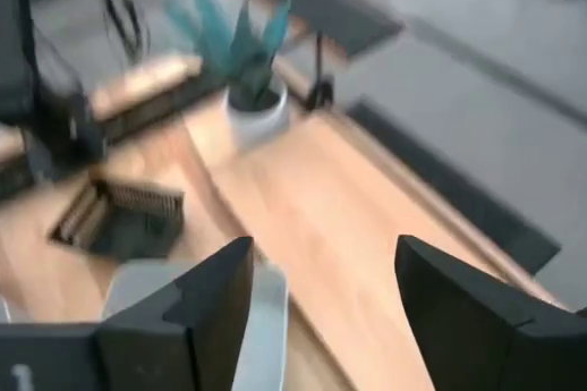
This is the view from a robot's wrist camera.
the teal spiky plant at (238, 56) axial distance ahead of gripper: 16.5 in
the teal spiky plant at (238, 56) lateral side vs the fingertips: Left
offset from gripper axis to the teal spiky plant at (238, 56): Left by 3.1 in, then up by 2.0 in
